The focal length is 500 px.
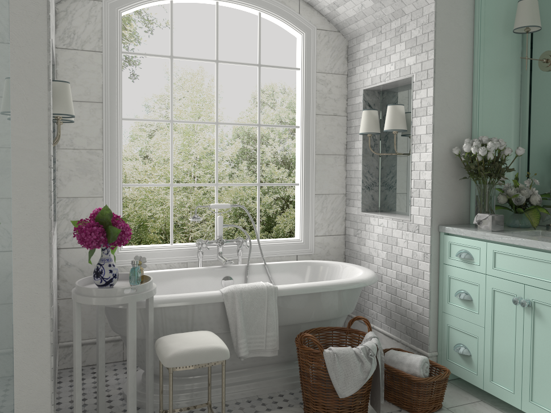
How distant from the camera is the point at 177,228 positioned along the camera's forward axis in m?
9.30

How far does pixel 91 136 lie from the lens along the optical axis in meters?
3.85

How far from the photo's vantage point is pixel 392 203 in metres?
4.36

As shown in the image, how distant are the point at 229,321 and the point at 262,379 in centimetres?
62

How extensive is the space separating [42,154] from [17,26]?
2.16ft

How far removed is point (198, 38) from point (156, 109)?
154 cm

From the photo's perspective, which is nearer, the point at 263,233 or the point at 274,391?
the point at 274,391

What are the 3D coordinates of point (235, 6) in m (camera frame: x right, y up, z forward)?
(-0.35, 1.72, 4.27)

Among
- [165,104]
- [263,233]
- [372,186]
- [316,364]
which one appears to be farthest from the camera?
[263,233]

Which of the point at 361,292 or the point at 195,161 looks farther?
the point at 195,161

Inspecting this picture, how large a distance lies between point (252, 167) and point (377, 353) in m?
6.99

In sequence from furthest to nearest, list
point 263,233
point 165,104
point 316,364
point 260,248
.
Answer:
point 263,233 > point 165,104 > point 260,248 > point 316,364

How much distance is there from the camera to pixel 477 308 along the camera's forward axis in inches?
131

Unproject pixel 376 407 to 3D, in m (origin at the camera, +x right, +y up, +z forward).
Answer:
(0.62, -1.24, 3.15)

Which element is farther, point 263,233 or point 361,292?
point 263,233

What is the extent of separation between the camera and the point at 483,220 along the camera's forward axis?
335 centimetres

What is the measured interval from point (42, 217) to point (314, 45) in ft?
9.38

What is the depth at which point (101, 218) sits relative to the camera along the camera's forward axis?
2772 millimetres

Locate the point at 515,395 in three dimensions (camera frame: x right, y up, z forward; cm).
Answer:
(145, -114, 308)

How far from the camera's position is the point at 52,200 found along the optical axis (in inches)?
106

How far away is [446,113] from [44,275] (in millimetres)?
2826

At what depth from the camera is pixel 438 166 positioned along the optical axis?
3627 mm

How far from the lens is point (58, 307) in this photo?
3.86 metres
